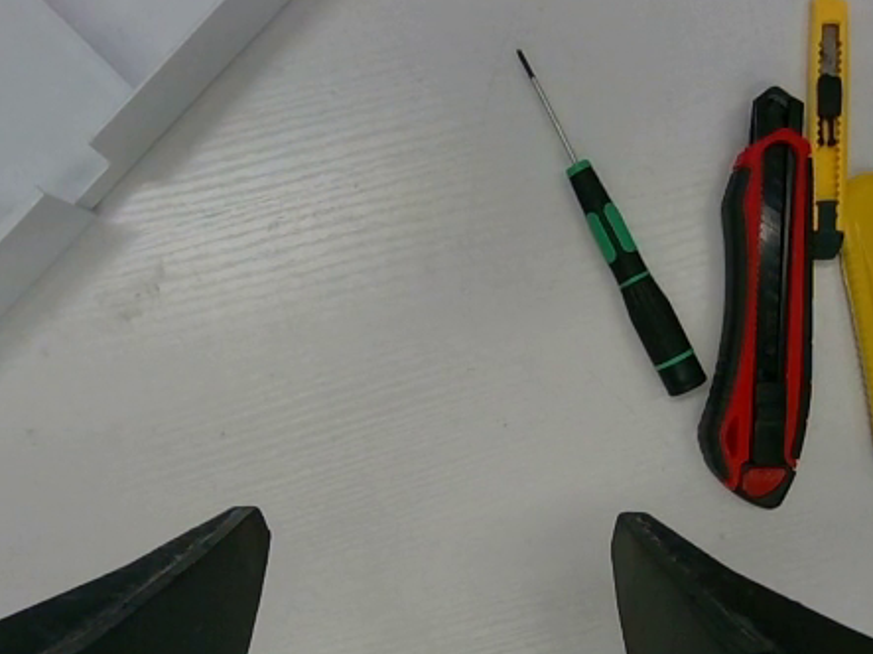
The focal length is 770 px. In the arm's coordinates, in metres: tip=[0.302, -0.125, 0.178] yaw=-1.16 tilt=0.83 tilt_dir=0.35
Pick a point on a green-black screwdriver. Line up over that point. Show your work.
Green-black screwdriver: at (659, 327)
Spot straight below the gripper: (426, 459)
Offset right in the picture ≈ 0.089 m
Offset up in the picture ≈ 0.051 m
Picture right, in the arm's axes = (cos(yaw), sin(yaw)) = (cos(-1.16), sin(-1.16)) = (0.399, -0.917)
Picture up, in the arm's axes = (-sin(yaw), cos(yaw)) = (0.917, 0.399)
Move = offset right × picture right + offset up × picture up = 0.089 × (0.399, -0.917) + 0.051 × (0.917, 0.399) = (0.082, -0.061) m
New position = tip + move = (0.302, -0.125) + (0.082, -0.061) = (0.384, -0.186) m
Distance to move = √(0.082² + (-0.061)²) = 0.102 m
Lined up already (within 0.02 m)? 0.102 ≥ 0.02, so no
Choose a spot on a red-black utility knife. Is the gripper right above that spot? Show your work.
Red-black utility knife: at (759, 398)
Spot straight below the gripper: (426, 459)
Offset right in the picture ≈ 0.127 m
Offset up in the picture ≈ 0.024 m
Picture right, in the arm's axes = (cos(yaw), sin(yaw)) = (cos(-1.16), sin(-1.16)) = (0.399, -0.917)
Picture up, in the arm's axes = (-sin(yaw), cos(yaw)) = (0.917, 0.399)
Move = offset right × picture right + offset up × picture up = 0.127 × (0.399, -0.917) + 0.024 × (0.917, 0.399) = (0.073, -0.107) m
New position = tip + move = (0.302, -0.125) + (0.073, -0.107) = (0.375, -0.232) m
Distance to move = √(0.073² + (-0.107)²) = 0.130 m
Lined up (within 0.02 m)? 0.130 ≥ 0.02, so no
